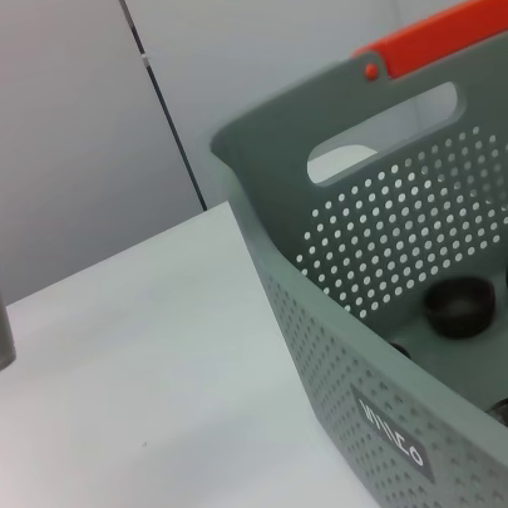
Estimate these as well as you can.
open gripper how much for the small dark cup seen at (459, 305)? -> 4.5 cm
